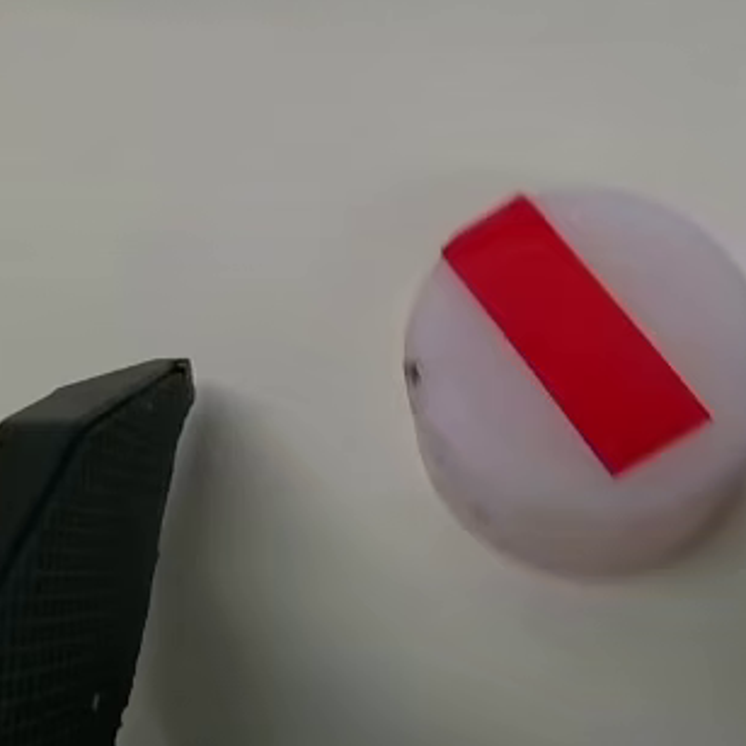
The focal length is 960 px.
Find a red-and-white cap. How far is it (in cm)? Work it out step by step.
Pixel: (587, 371)
Edges: (588, 190), (588, 572)
Size in pixels = 572 - 190 = 382 px
Real size ≈ 4.0 cm
Depth = focal length × real size / size in pixels = 960 × 4.0 / 382 = 10.1 cm
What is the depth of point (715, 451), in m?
0.09
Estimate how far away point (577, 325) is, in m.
0.10
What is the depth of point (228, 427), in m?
0.11
